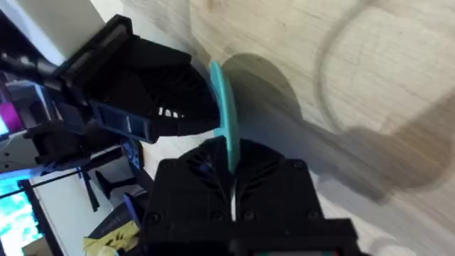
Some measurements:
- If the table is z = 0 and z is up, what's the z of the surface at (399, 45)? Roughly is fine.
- 0 inches
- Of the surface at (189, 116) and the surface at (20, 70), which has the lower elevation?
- the surface at (189, 116)
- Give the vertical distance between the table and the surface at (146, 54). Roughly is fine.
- 2 inches
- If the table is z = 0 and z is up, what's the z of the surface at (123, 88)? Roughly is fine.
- 3 inches
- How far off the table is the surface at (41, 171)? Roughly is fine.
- 6 inches
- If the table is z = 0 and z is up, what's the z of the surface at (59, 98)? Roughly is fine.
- 5 inches
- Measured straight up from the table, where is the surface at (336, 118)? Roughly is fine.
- 0 inches
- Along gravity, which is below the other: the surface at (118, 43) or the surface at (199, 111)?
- the surface at (199, 111)
